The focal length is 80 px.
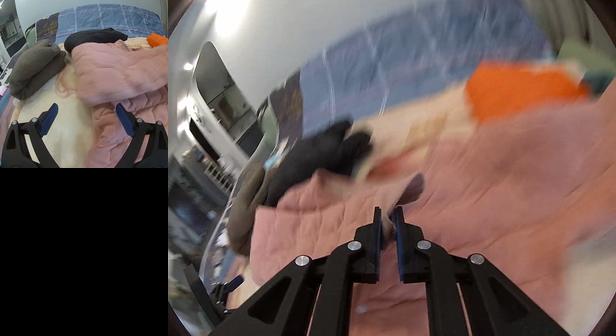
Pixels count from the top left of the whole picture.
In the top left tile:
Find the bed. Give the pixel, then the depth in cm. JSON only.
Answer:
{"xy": [55, 129], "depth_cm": 13.8}

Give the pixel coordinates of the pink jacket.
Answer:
(132, 72)

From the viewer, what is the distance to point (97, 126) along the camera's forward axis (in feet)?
0.33

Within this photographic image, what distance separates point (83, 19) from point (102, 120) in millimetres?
1041

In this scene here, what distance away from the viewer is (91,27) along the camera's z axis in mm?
746

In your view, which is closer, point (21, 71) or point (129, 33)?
point (21, 71)

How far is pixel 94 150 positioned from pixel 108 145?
21 millimetres

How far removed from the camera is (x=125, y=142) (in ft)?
0.27

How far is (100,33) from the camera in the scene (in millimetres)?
251

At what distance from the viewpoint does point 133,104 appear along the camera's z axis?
120 millimetres

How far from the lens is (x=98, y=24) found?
0.72 metres

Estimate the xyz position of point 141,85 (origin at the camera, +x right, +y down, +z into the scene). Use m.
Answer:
(0.087, 0.003, 0.098)

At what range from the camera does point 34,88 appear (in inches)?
9.96

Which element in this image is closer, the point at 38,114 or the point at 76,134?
the point at 76,134

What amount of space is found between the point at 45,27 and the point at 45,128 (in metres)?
1.27

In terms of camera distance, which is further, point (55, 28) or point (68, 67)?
point (55, 28)

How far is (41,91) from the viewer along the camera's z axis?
26.1cm

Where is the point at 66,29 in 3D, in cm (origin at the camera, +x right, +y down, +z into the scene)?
(-21.5, -64.2, 77.4)

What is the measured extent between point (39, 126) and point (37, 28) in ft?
4.47
